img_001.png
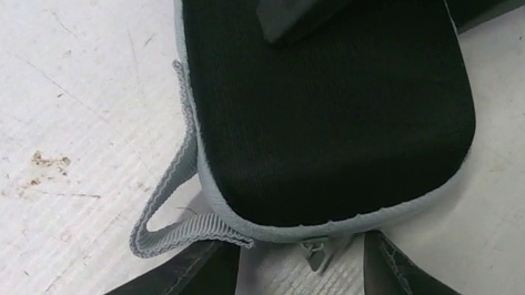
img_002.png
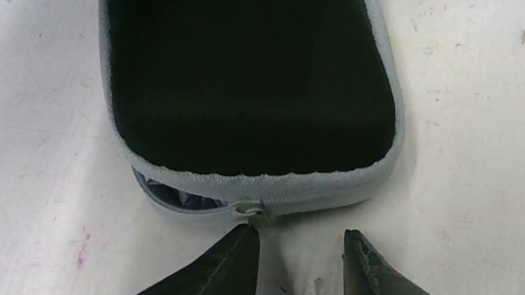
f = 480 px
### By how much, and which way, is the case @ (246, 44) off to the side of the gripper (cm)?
Left: 1.2cm.

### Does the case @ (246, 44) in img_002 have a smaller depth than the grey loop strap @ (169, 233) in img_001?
Yes.

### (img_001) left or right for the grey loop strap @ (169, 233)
Left.

